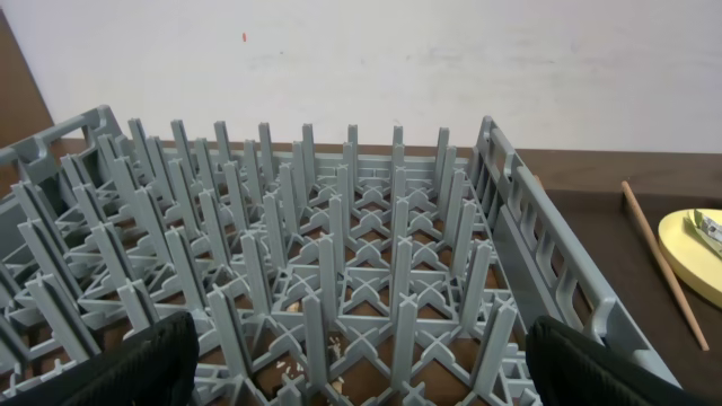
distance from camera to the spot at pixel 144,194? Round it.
12 inches.
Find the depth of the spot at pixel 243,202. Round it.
15 inches.
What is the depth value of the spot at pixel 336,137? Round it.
24 inches.
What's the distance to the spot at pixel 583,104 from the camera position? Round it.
22 inches.
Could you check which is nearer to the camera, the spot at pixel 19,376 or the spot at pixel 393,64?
The spot at pixel 19,376.
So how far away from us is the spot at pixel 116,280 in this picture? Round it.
11 inches.
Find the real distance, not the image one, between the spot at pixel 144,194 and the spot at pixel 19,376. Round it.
6 inches.
